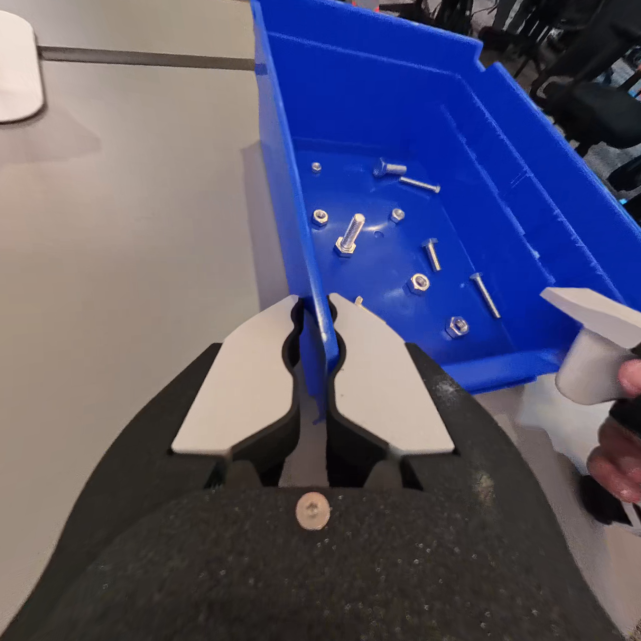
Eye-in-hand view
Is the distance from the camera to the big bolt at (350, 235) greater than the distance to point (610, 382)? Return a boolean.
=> true
